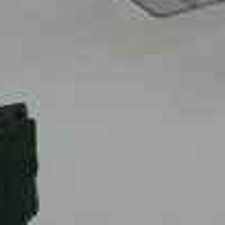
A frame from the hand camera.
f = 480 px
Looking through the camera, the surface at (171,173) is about 10.1 in away.
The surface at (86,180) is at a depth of 9.7 in.
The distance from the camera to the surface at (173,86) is 12.4 in.
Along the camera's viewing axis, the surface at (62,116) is 11.0 in out.
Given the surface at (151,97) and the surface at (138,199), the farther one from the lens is the surface at (151,97).
